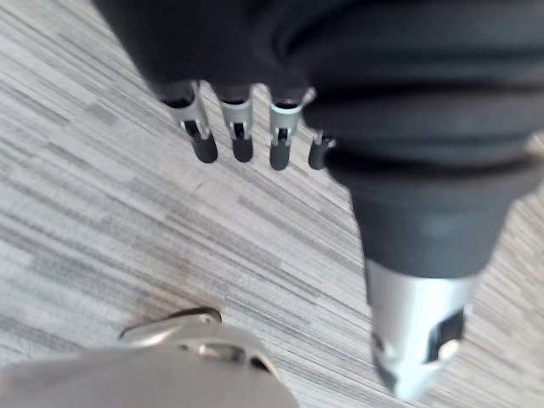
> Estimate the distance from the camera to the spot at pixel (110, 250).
about 0.47m
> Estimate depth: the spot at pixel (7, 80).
about 0.46m
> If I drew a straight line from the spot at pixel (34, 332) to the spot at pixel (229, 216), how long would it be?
about 0.37m
